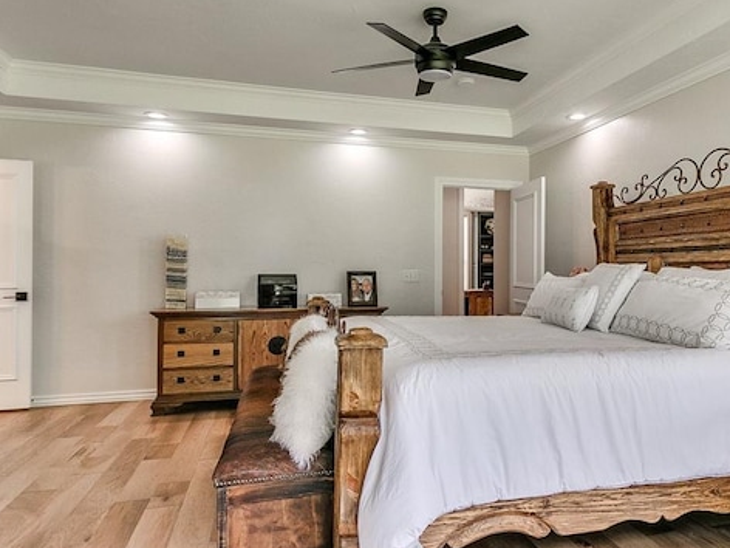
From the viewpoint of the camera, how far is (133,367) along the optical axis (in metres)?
4.49

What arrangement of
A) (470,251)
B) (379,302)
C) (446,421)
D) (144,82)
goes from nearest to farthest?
(446,421)
(144,82)
(379,302)
(470,251)

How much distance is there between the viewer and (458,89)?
13.6 ft

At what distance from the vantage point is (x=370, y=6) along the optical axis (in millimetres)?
2880

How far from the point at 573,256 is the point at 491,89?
1638 millimetres

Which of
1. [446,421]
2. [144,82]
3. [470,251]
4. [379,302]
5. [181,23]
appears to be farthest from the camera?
[470,251]

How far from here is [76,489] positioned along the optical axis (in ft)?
8.86

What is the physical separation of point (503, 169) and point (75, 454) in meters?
4.34

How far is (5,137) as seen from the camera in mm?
4273

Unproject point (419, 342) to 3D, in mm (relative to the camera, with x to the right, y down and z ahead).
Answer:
(251, 306, 2261)

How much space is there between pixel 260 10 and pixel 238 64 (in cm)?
85

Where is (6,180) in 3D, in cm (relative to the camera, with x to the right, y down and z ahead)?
(-278, -74, 411)

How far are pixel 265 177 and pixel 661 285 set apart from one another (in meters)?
3.39

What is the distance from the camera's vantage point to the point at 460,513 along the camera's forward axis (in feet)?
5.53

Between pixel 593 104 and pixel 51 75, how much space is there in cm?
411

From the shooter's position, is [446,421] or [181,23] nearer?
[446,421]

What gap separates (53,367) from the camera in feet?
14.3

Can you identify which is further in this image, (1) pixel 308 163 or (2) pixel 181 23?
(1) pixel 308 163

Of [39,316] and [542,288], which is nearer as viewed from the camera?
[542,288]

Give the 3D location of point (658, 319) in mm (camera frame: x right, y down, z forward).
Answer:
(1439, 221, 2395)

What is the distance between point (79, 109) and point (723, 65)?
15.2 ft

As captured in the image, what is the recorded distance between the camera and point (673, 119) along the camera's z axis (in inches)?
131

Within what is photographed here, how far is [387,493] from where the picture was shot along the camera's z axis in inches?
60.0
